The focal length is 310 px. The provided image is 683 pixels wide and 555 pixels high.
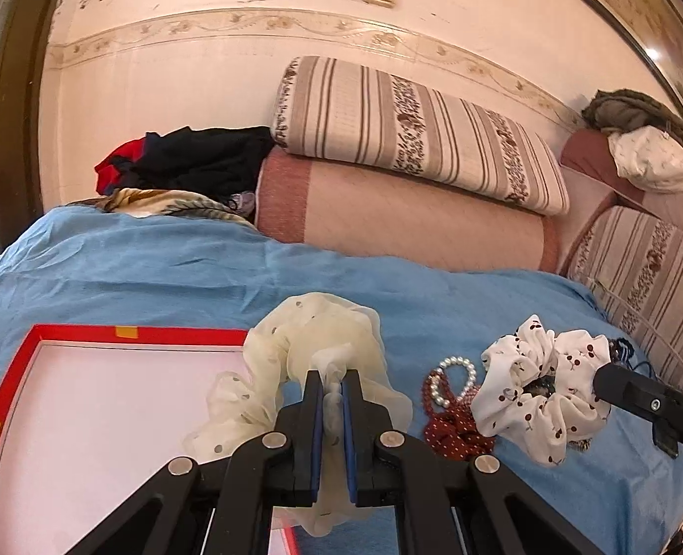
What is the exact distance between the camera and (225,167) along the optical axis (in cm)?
64.8

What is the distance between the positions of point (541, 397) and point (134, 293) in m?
0.449

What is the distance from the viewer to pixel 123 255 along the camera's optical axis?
416 millimetres

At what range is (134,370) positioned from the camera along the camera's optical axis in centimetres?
24.0

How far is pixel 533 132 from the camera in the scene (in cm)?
71.2

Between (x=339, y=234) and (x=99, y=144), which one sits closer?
(x=339, y=234)

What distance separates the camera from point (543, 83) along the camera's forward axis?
2.442 feet

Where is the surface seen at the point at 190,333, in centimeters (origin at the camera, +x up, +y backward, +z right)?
(-5.6, -28.5, -15.6)

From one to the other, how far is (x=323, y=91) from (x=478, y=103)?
0.552 m

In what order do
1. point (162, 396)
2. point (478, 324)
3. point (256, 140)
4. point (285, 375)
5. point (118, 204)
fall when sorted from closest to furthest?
point (285, 375)
point (162, 396)
point (478, 324)
point (118, 204)
point (256, 140)

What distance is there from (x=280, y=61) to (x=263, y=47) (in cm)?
7.1

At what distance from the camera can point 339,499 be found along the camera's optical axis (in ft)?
0.295

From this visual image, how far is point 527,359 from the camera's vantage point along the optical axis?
0.442 feet

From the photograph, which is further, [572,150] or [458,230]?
[572,150]

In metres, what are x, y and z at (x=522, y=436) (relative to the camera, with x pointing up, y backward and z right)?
(-0.081, -0.124, 0.096)

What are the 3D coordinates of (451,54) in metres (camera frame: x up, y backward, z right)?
(0.689, -0.708, 0.337)

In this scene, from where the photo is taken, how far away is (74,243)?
0.397 metres

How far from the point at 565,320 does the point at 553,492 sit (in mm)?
446

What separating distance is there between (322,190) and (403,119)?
0.230 metres

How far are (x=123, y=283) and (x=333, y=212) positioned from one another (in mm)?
412

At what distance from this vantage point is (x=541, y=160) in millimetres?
661

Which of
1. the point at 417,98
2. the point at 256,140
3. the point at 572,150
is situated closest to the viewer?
the point at 417,98
